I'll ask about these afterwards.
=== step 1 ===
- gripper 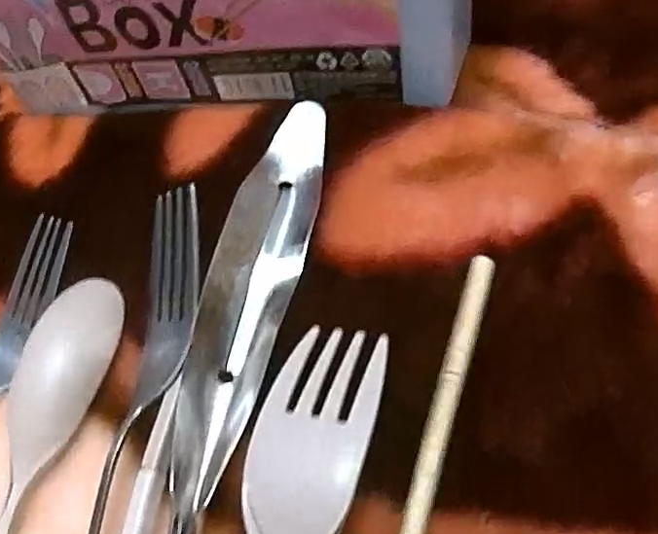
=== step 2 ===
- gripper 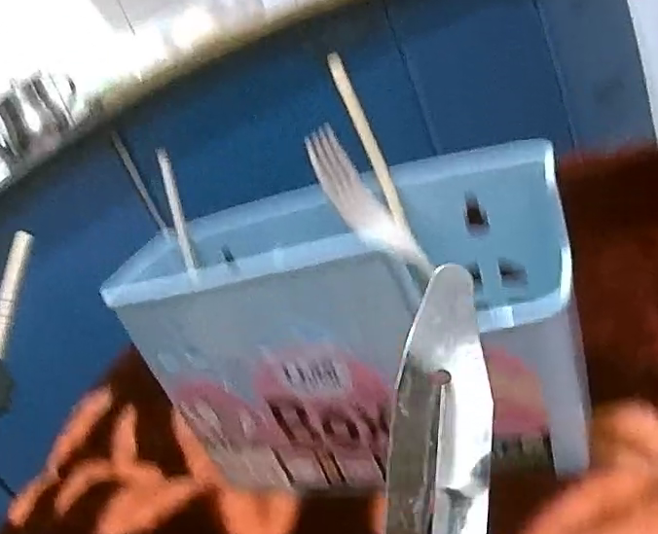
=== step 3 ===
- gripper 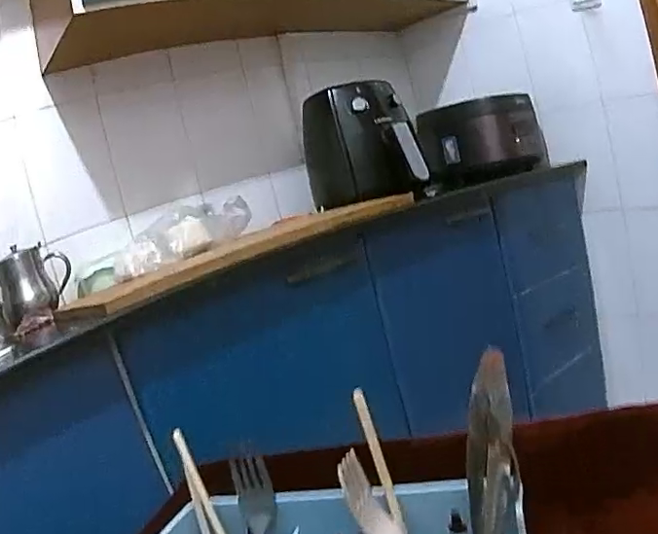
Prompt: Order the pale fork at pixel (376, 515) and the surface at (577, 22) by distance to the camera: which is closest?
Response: the pale fork at pixel (376, 515)

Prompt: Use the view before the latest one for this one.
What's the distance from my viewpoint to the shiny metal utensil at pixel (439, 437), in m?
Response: ~0.112 meters

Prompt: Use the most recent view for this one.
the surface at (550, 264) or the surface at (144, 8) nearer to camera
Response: the surface at (144, 8)

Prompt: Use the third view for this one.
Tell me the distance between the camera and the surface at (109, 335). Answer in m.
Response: ~0.764 meters

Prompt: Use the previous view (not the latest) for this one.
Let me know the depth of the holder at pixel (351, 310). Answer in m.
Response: ~0.201 meters

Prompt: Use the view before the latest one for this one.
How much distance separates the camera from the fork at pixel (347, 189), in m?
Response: ~0.229 meters

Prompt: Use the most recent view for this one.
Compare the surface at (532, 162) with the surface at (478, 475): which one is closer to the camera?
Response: the surface at (478, 475)

